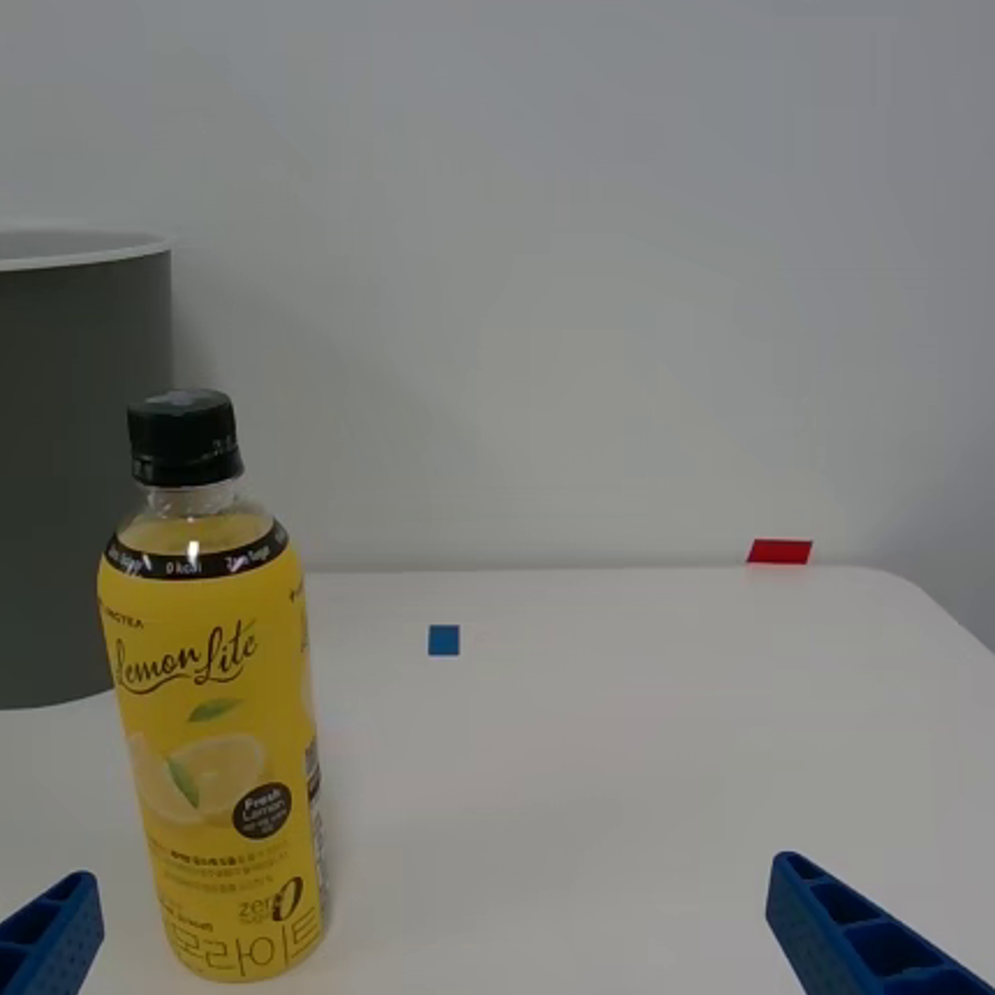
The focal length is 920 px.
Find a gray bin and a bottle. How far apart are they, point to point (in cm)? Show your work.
Gray bin: at (10, 487), depth ≈ 42.8 cm
Bottle: at (218, 741), depth ≈ 27.8 cm
Gap across the image ≈ 16.9 cm
Depth gap = 42.8 − 27.8 = 15.0 cm
Distance = √(gap across the image² + depth gap²) = √(16.9² + 15.0²) = 22.6 cm
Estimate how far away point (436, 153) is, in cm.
52.7
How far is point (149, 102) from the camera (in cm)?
51.2
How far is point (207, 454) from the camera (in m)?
0.254
